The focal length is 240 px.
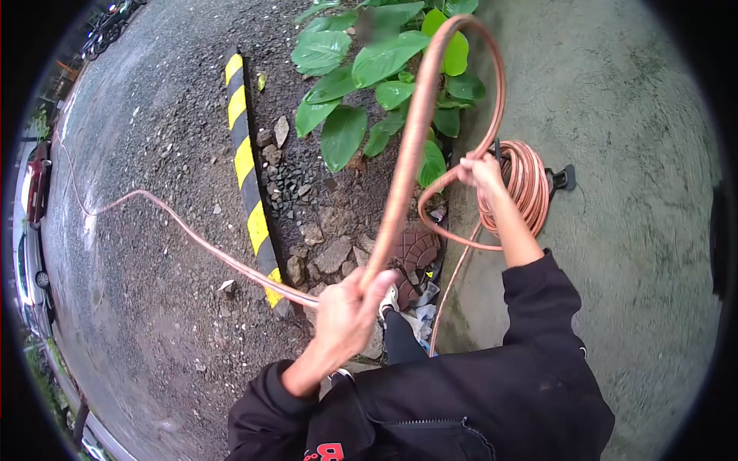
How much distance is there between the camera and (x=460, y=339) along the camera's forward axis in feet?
2.79

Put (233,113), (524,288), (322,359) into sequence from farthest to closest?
(233,113)
(524,288)
(322,359)

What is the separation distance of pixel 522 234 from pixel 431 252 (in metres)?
0.86

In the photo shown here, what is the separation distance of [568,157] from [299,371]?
645 millimetres

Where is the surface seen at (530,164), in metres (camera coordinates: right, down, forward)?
(0.374, -0.177, 0.428)

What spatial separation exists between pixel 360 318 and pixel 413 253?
3.188ft

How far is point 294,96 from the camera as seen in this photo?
1202mm

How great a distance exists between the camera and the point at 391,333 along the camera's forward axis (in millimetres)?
816

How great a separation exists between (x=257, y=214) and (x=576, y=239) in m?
1.29

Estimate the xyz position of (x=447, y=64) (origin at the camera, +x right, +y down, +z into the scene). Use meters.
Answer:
(0.261, -0.584, 0.589)

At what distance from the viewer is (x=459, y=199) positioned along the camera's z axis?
106.9 cm

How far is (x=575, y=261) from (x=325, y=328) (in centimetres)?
49.2

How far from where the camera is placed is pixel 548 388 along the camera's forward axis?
13.5cm

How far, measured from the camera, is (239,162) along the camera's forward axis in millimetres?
1090

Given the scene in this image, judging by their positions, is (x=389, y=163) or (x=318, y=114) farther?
(x=389, y=163)

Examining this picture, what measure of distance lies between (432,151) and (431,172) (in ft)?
0.25

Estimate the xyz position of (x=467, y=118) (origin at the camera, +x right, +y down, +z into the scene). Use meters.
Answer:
(0.513, -0.629, 1.021)

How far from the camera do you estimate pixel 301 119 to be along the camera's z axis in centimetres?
69.4

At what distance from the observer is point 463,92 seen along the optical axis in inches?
26.60

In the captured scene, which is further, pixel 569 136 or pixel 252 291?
pixel 252 291

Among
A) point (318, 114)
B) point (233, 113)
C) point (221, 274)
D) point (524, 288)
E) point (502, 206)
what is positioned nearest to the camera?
point (524, 288)

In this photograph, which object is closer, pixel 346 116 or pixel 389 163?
pixel 346 116

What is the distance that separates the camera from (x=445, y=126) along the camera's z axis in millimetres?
882
